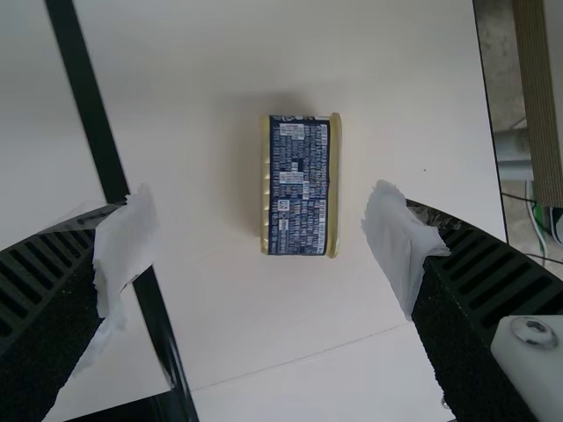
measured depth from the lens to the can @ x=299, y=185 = 21.6 cm
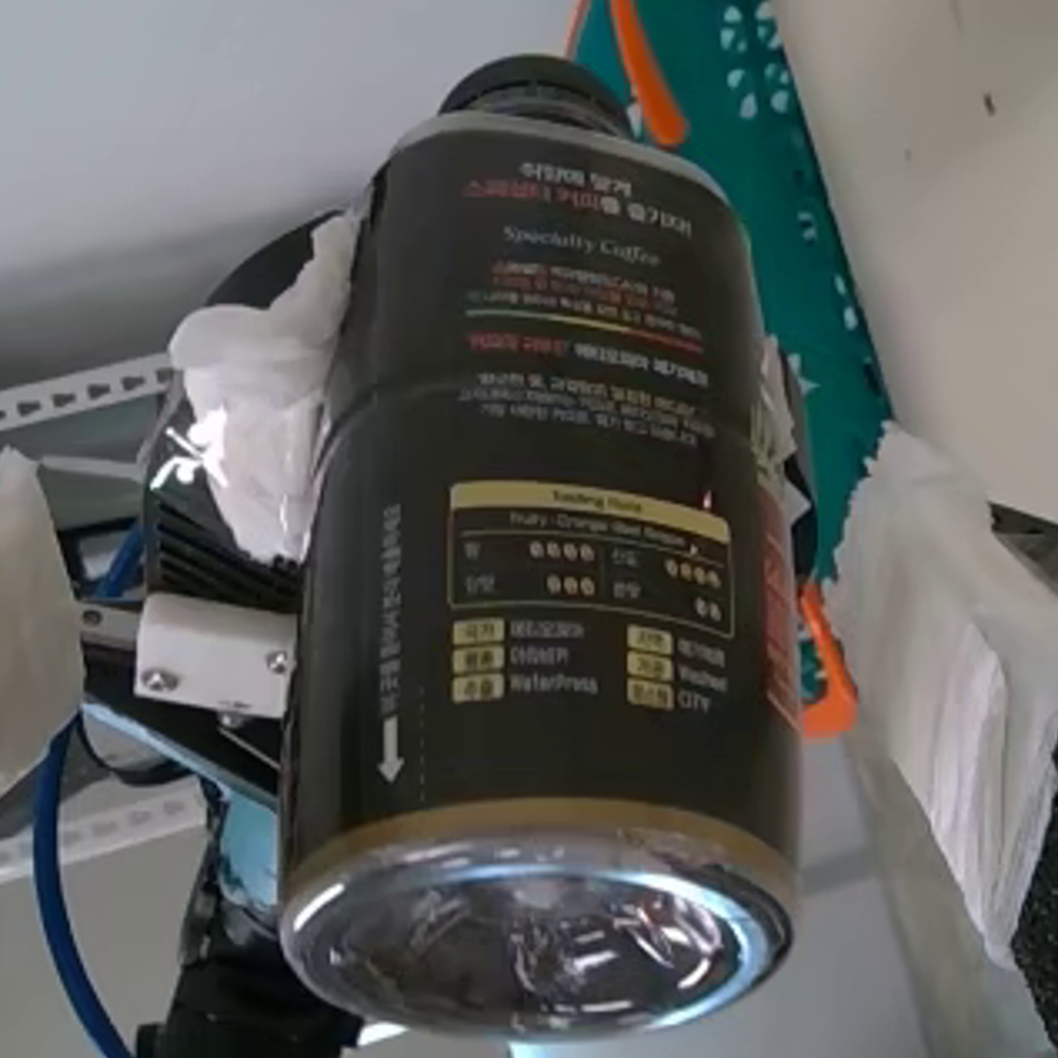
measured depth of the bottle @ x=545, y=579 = 15.0 cm
